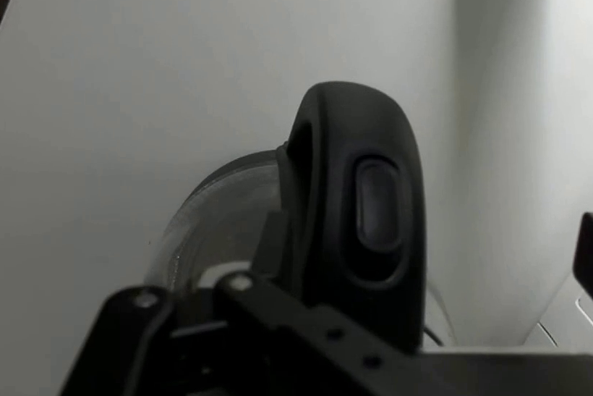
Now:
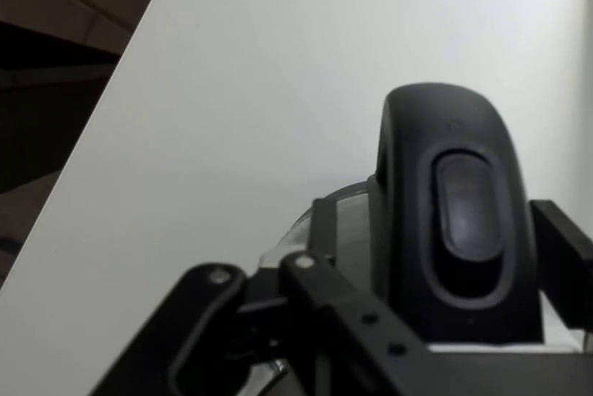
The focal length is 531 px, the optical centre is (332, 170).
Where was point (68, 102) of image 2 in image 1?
out of view
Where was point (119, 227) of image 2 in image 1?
[18, 214]
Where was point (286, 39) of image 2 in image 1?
[169, 12]
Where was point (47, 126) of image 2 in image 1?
out of view
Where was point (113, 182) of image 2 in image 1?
[4, 169]
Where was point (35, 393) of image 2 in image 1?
out of view
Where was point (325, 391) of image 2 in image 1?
on the gripper
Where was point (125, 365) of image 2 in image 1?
on the gripper
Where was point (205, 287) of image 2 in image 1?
on the gripper
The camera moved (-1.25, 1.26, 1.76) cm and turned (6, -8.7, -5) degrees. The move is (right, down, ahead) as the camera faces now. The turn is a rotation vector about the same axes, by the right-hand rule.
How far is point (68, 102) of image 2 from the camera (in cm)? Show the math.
In image 1: out of view, so can't triangulate
Depth by eye ≈ 56.2 cm
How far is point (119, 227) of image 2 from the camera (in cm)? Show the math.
In image 1: (18, 214)
Lens distortion: small
Without the rotation = (18, 214) rotated by (-6, 8.7, 5) degrees = (111, 243)
Parallax in y = 243 - 227 = 16 px
Pixels from centre = 243 - 170 = 73 px
Depth = (focal length * move down - pixels from centre * move ahead) / parallax = (531 * 1.26 - 73 * 1.76) / 16 = (669.06 - 128.48) / 16 = 540.58 / 16 = 33.8 cm
